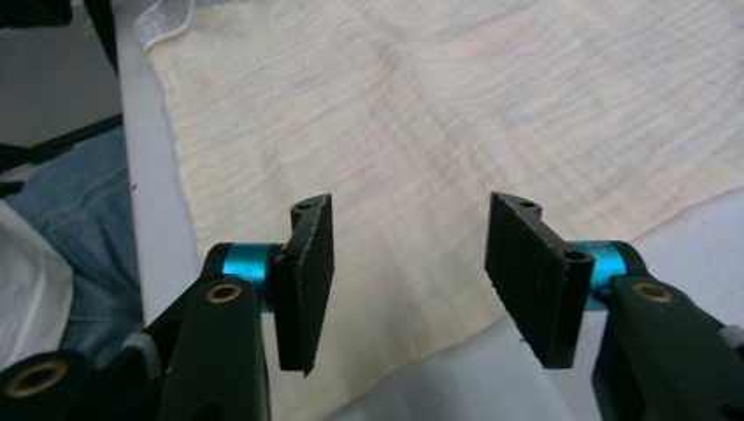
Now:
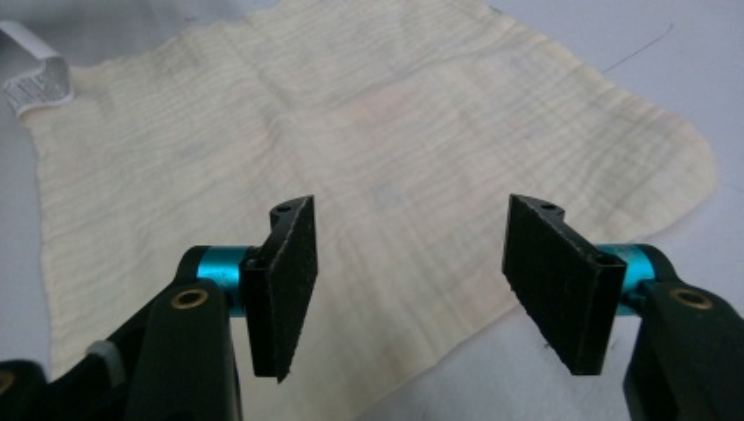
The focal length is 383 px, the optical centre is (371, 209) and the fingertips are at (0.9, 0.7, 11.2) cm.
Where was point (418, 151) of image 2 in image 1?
[543, 77]
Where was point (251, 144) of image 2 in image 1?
[366, 74]
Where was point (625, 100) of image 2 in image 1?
out of view
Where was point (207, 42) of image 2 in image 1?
out of view
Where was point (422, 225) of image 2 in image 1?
[556, 141]
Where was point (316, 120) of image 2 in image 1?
[431, 51]
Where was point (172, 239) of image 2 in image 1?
[299, 156]
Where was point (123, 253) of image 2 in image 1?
[252, 169]
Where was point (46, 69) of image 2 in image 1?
[164, 1]
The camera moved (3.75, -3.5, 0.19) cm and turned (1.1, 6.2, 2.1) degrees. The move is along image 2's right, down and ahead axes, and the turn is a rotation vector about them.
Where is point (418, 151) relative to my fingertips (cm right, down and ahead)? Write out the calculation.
Match in image 1: (543, 77)
Lens distortion: small
Without the rotation = (543, 77) rotated by (-1.1, -6.2, -2.1) degrees = (490, 85)
Shift in x = 490 - 418 = 72 px
Pixels from centre = 490 - 371 = 119 px
Depth = (focal length * move right - pixels from centre * move ahead) / shift = (383 * 3.75 - 119 * 0.19) / 72 = (1436.25 - 22.61) / 72 = 1413.64 / 72 = 19.6 cm
Right of the camera = (x - centre x) * depth / focal length = (418 - 371) * 19.6 / 383 = 2.4 cm
Down from the camera = (y - centre y) * depth / focal length = (151 - 209) * 19.6 / 383 = -3.0 cm
From the fingertips = (right, down, depth) - fingertips = (2.4, -3.0, 19.6) - (0.9, 0.7, 11.2) = (1.5, -3.7, 8.4) cm
If I closed now, would that point be between the fingertips? no
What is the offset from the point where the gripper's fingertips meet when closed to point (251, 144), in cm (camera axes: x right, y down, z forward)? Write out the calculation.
Match in image 1: (366, 74)
Lens distortion: small
Without the rotation = (366, 74) rotated by (-1.1, -6.2, -2.1) degrees = (320, 82)
Shift in x = 320 - 251 = 69 px
Pixels from centre = 320 - 371 = -51 px
Depth = (focal length * move right - pixels from centre * move ahead) / shift = (383 * 3.75 - (-51) * 0.19) / 69 = (1436.25 - (-9.69)) / 69 = 1445.94 / 69 = 21.0 cm
Right of the camera = (x - centre x) * depth / focal length = (251 - 371) * 21.0 / 383 = -6.6 cm
Down from the camera = (y - centre y) * depth / focal length = (144 - 209) * 21.0 / 383 = -3.6 cm
From the fingertips = (right, down, depth) - fingertips = (-6.6, -3.6, 21.0) - (0.9, 0.7, 11.2) = (-7.5, -4.3, 9.8) cm
If I closed now, would that point be between the fingertips? no
